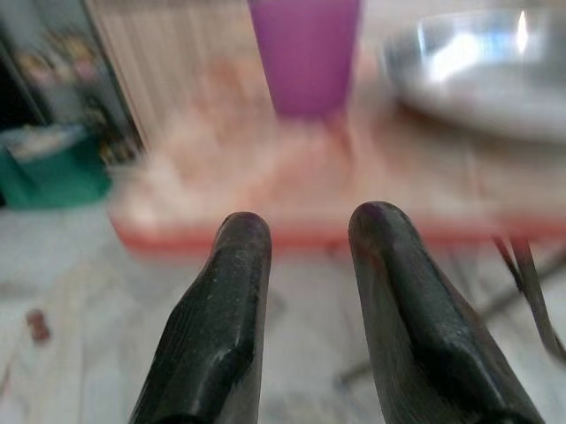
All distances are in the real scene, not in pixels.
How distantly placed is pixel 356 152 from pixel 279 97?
0.063m

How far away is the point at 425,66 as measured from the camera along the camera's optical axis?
0.287 m

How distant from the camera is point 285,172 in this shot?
217mm

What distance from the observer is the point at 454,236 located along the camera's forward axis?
0.168 metres

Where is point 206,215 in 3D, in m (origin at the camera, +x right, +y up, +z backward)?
(-0.042, -0.003, -0.193)

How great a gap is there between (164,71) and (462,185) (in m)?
1.111

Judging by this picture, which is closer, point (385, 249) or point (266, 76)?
point (385, 249)

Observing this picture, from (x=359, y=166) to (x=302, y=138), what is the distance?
0.053 m

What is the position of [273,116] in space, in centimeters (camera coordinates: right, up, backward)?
(-1.0, 7.4, -28.1)

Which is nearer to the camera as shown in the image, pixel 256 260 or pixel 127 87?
pixel 256 260

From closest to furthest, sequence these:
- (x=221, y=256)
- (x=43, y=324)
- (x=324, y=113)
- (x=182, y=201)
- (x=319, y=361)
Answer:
(x=221, y=256)
(x=182, y=201)
(x=324, y=113)
(x=319, y=361)
(x=43, y=324)

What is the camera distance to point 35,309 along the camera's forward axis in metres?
1.075

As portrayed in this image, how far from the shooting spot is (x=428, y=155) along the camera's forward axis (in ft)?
0.707

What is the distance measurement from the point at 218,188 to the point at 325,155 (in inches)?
2.78

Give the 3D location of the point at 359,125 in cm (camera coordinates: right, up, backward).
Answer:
(5.2, 6.0, -25.4)

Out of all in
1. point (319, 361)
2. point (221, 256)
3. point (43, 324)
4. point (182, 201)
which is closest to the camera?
point (221, 256)

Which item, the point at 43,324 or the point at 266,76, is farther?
the point at 43,324

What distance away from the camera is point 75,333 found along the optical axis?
3.309ft

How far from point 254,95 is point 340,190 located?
16.2 cm

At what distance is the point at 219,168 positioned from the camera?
228 millimetres

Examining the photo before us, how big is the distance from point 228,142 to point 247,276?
19.8 centimetres

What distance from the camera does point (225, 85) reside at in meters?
0.349

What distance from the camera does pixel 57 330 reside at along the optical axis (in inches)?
40.12
